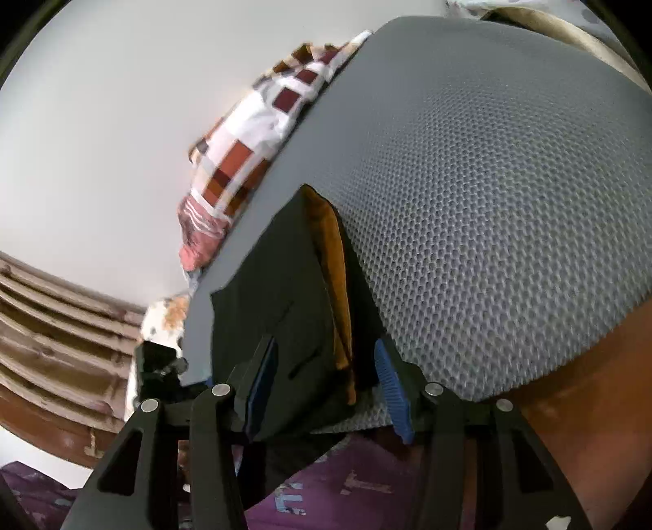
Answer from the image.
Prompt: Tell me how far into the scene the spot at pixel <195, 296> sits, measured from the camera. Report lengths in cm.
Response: approximately 81.5cm

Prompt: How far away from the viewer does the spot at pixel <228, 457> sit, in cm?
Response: approximately 5.3cm

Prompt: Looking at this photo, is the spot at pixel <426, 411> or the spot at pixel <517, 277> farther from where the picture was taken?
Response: the spot at pixel <517, 277>

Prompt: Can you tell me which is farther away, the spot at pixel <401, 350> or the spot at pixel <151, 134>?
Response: the spot at pixel <151, 134>

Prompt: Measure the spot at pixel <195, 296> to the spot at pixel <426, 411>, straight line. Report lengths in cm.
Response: approximately 89.9cm

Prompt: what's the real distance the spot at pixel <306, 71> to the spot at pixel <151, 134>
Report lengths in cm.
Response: approximately 47.2cm

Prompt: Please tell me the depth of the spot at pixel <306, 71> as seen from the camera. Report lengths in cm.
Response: approximately 38.1cm

